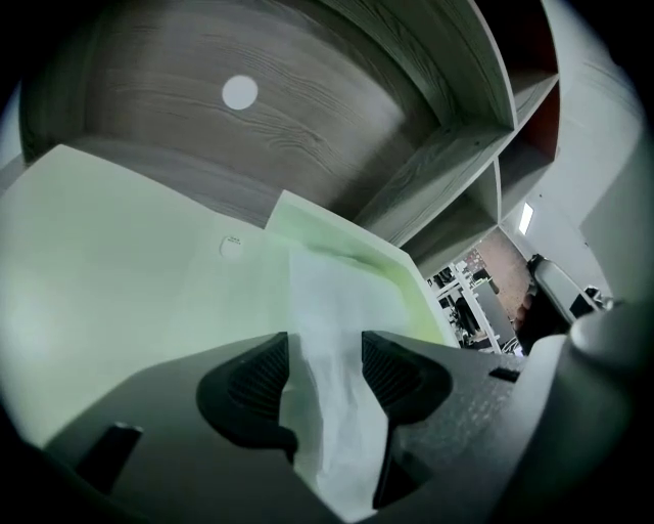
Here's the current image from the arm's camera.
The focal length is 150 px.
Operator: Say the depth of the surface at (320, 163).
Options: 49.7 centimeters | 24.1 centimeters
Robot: 24.1 centimeters
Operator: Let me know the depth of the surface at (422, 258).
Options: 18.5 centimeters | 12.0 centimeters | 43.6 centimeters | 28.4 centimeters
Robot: 43.6 centimeters
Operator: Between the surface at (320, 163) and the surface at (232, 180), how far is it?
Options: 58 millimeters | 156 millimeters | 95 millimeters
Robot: 156 millimeters
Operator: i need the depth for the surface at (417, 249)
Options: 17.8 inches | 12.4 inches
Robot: 17.8 inches
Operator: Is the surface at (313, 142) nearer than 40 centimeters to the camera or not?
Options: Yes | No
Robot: Yes
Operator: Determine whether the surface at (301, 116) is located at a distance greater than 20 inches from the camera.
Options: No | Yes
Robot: No
